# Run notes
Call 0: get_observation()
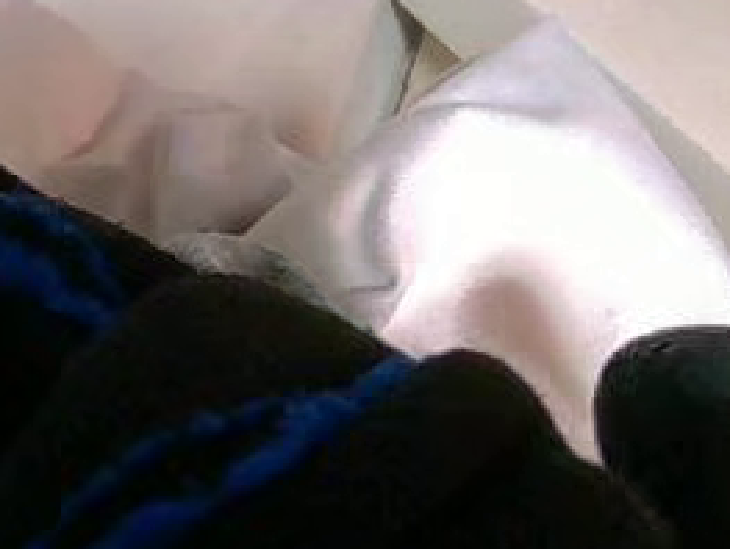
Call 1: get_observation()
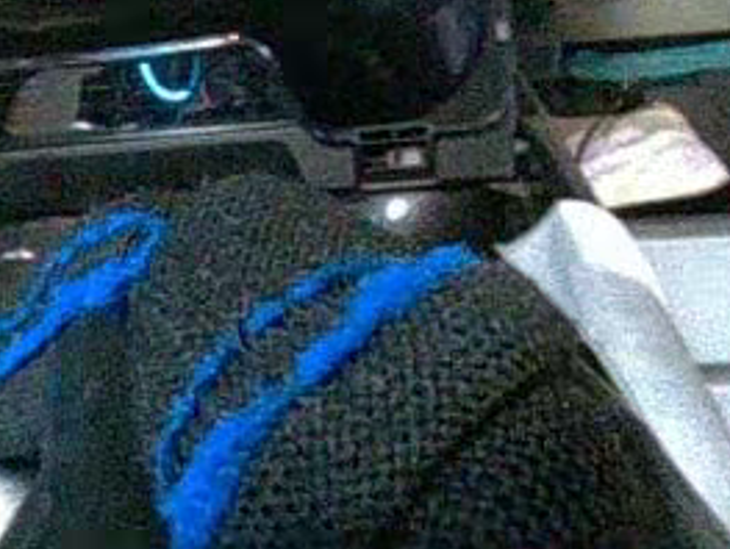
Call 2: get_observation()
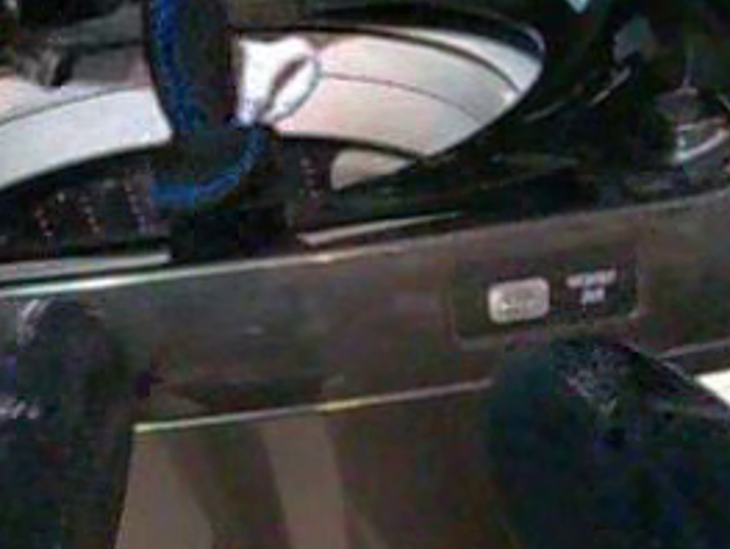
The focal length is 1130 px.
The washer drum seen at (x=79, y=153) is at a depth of 751 mm.
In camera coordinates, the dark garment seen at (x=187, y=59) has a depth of 345 mm.
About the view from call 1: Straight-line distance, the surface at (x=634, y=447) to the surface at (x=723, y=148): 1239 mm.
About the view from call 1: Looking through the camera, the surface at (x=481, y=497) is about 58 mm away.
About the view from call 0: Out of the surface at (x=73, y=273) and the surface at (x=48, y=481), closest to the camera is the surface at (x=48, y=481).
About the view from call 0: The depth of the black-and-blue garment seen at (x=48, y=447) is 68 mm.
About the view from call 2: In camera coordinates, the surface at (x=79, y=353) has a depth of 88 mm.
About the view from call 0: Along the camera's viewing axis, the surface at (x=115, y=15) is 320 mm out.
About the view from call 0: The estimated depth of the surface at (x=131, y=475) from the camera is 65 mm.
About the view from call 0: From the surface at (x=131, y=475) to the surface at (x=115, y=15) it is 276 mm.
